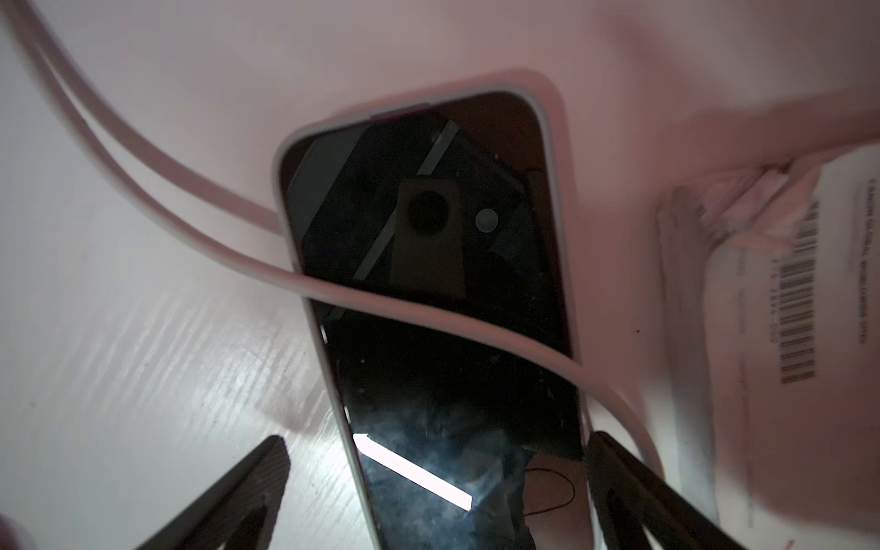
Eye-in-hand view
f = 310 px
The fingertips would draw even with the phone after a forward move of 0.6 centimetres.
